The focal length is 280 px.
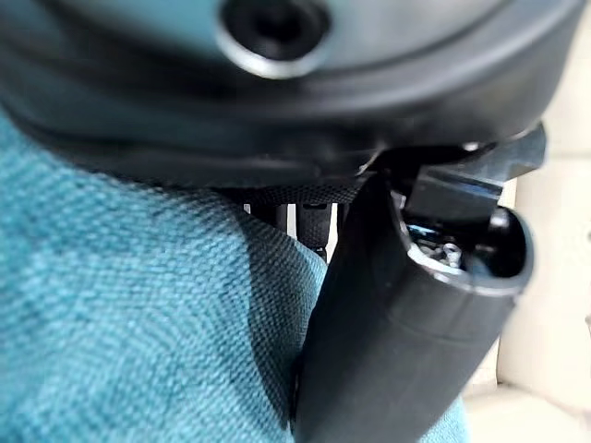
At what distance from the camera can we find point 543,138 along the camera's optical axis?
64mm

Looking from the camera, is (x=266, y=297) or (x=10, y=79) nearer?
(x=10, y=79)

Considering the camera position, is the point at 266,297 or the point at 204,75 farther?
the point at 266,297

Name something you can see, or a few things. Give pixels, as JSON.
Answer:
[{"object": "teal fabric", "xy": [121, 331]}]

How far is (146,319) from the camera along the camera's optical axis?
6.0 cm

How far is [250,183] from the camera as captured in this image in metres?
0.066

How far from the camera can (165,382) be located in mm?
61

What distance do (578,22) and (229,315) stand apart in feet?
0.291

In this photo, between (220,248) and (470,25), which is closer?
(470,25)

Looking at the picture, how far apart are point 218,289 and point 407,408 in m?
0.055

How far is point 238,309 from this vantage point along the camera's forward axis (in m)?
0.069

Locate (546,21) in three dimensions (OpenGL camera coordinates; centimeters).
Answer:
(3.7, 3.3, -4.3)

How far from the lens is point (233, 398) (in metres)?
0.067

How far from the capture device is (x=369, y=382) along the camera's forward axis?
0.067m

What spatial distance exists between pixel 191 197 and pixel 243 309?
31 mm

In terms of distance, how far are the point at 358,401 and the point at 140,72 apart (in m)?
0.083

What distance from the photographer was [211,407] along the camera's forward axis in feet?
0.216

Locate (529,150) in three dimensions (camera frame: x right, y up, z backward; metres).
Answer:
(0.049, 0.018, -0.063)
